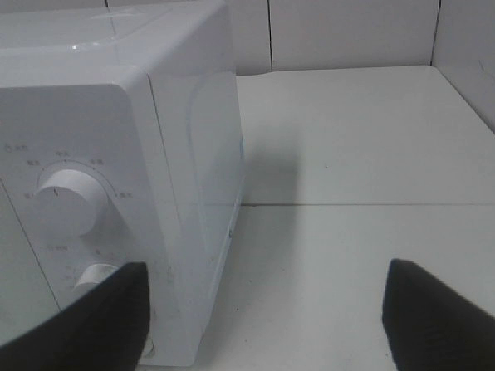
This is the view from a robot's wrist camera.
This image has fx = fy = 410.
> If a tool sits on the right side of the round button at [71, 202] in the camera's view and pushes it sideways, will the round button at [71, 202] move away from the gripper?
yes
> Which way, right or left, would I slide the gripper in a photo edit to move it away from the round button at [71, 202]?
right
